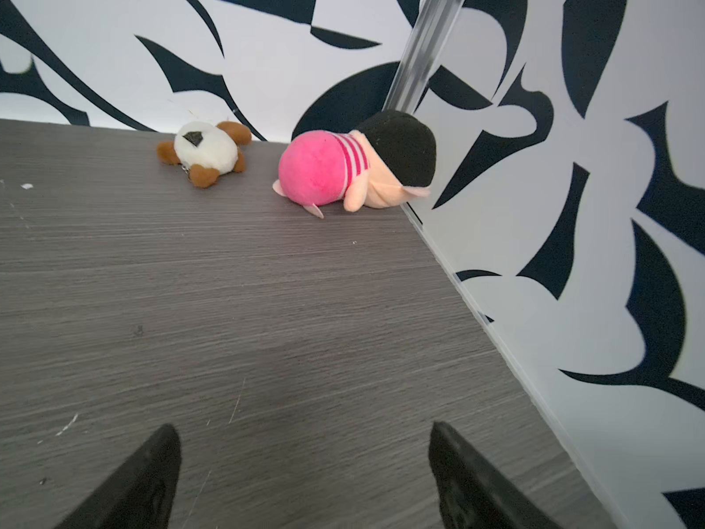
I'd like the distance from the camera to point (149,30).
A) 303mm
B) 30mm
C) 139mm
D) 64mm
Answer: A)
What's the camera depth reading for point (632,131)?
A) 548mm
B) 275mm
Answer: B)
which of point (557,391) and point (281,384) does the camera see from farther away
A) point (281,384)
B) point (557,391)
Answer: B)
I'm wondering how far point (149,30) is from point (150,108).
A) 148mm
B) 23mm
C) 80mm
D) 43mm
Answer: C)
what is distance of point (213,135) to the camera
A) 304mm
B) 431mm
Answer: A)
